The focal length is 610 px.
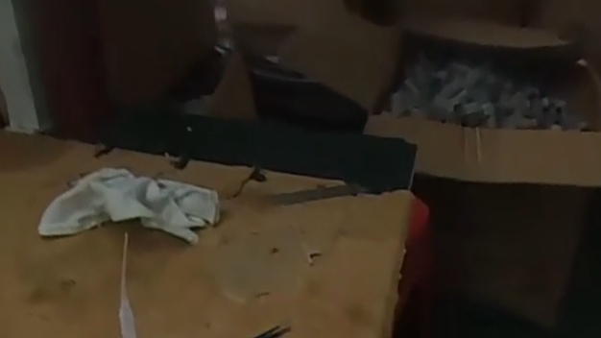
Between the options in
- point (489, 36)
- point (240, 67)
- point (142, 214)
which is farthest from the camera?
point (489, 36)

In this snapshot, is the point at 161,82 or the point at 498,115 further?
the point at 498,115

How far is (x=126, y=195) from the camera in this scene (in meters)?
0.46

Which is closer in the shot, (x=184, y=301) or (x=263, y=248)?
(x=184, y=301)

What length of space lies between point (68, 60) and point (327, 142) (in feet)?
0.94

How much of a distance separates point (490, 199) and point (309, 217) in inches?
28.97

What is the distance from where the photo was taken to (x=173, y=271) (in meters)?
0.45

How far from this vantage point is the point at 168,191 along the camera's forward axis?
0.50m

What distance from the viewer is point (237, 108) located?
1121 mm

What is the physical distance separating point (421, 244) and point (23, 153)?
0.84 metres

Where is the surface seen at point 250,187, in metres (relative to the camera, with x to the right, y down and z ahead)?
(-0.047, 0.017, 0.565)

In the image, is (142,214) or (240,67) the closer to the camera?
(142,214)

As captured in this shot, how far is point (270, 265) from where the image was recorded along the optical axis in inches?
18.13

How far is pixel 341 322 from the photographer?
1.340ft

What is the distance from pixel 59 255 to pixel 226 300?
13.9 cm

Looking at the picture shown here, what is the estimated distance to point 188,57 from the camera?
1.02m

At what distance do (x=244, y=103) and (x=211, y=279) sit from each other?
712 mm

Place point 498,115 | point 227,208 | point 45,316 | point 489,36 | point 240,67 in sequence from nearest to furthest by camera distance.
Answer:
point 45,316 < point 227,208 < point 240,67 < point 498,115 < point 489,36

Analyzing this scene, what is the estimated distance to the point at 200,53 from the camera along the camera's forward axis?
3.328ft

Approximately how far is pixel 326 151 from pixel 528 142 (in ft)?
2.40

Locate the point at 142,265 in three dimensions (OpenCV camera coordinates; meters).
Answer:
(-0.118, 0.072, 0.455)

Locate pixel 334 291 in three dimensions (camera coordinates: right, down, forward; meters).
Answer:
(0.024, 0.087, 0.433)

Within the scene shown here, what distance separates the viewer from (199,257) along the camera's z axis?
46.5 centimetres
